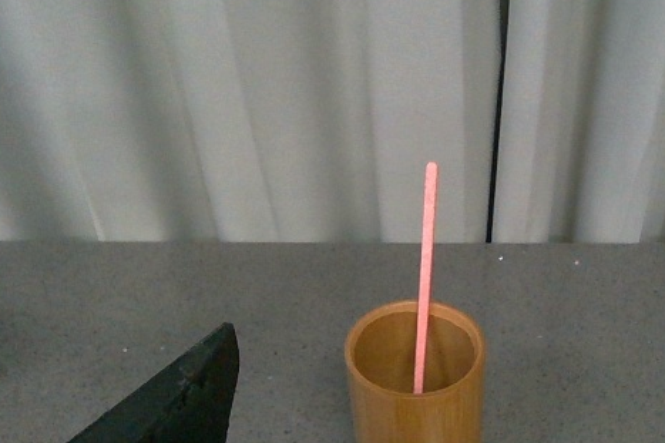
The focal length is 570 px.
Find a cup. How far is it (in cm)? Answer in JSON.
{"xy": [419, 440], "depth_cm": 30.6}
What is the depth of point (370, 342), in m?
0.346
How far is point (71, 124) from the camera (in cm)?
59.1
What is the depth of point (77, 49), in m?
0.551
